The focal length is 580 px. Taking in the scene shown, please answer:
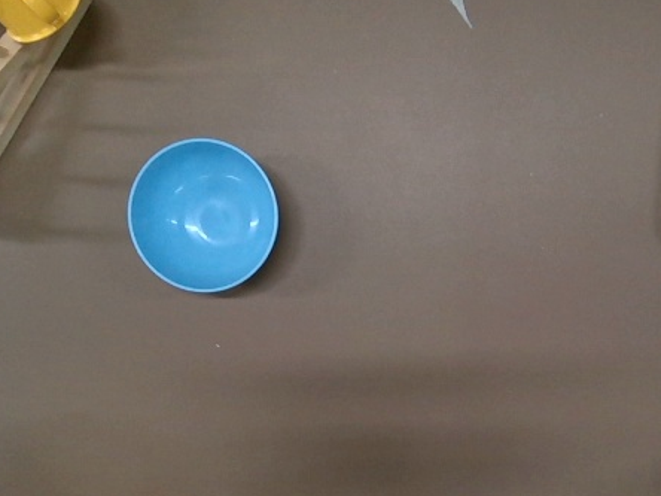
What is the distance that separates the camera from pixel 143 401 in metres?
0.586

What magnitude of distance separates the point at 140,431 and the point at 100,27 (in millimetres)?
393

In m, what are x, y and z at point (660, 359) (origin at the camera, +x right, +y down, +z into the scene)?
(0.314, 0.105, 0.511)

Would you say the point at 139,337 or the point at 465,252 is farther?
the point at 139,337

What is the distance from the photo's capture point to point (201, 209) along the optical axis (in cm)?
56.9

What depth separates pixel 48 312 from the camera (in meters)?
0.600

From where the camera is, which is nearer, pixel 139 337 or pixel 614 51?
pixel 614 51

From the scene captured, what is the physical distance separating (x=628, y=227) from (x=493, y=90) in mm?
180

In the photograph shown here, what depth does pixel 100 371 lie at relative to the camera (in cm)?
59.3

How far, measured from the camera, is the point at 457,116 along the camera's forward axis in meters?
0.541

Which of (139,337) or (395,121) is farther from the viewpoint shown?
(139,337)

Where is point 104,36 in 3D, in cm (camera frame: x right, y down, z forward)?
(-21.2, -20.0, 59.0)

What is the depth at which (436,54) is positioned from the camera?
1.784ft

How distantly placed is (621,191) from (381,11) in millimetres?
279

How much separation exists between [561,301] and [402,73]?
261mm

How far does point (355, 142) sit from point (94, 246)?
275mm

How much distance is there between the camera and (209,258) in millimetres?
566

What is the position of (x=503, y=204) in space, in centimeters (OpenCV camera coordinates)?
(16.3, -4.1, 53.4)

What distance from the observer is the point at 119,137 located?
0.588 m

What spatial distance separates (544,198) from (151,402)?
433 mm

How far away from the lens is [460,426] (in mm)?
539
